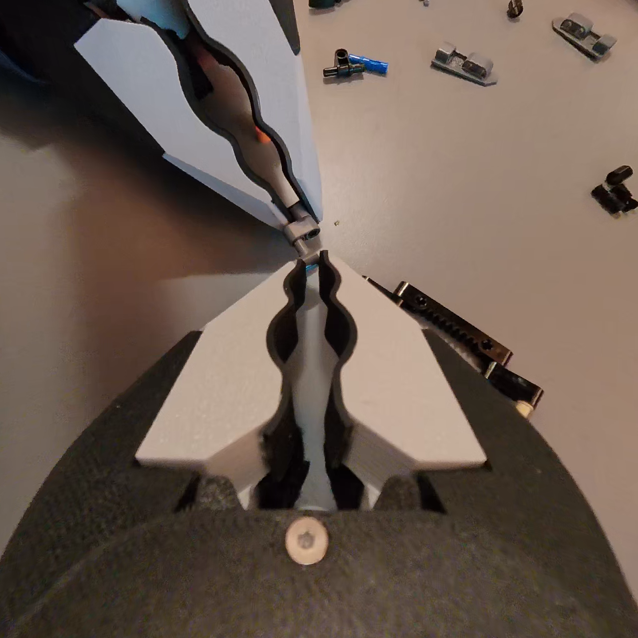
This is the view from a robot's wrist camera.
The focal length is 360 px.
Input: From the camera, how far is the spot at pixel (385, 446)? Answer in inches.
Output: roughly 2.7 in
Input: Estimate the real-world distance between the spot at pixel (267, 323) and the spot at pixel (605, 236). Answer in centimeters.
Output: roughly 17.9 cm
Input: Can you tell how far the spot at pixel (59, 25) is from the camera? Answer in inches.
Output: roughly 4.2 in
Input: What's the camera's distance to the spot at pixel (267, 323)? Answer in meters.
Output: roughly 0.095 m
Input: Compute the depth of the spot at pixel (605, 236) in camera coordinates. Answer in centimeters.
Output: roughly 17.6 cm
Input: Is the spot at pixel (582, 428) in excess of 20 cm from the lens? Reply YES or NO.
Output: NO
